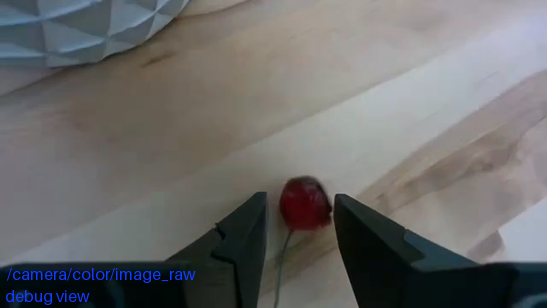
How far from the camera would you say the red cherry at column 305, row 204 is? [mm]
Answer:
106mm
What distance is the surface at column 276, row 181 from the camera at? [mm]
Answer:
113mm
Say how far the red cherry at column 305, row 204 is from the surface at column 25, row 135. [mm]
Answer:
102mm
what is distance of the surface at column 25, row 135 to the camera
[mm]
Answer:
95mm
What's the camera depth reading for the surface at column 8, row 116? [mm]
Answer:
95mm
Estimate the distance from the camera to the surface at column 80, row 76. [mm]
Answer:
99mm
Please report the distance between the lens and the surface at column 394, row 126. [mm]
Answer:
125mm
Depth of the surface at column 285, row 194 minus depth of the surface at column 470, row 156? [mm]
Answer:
-25mm
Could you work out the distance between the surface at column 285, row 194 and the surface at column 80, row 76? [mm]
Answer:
87mm
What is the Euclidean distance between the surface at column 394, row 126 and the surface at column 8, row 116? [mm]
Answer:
149mm
